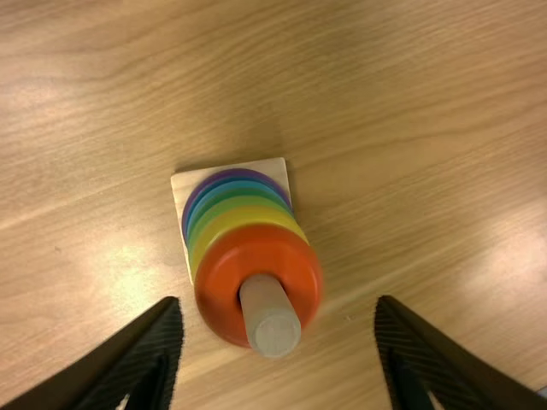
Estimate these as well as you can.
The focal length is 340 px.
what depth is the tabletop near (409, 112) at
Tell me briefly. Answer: Estimated at 28.4 centimetres.
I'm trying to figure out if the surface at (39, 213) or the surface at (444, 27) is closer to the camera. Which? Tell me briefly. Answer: The surface at (39, 213).
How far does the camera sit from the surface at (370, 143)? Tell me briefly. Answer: That's 28.0 centimetres.
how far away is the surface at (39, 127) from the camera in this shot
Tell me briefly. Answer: It's about 23.2 centimetres away.
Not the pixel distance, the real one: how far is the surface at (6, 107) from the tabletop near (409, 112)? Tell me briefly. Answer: roughly 30.4 centimetres
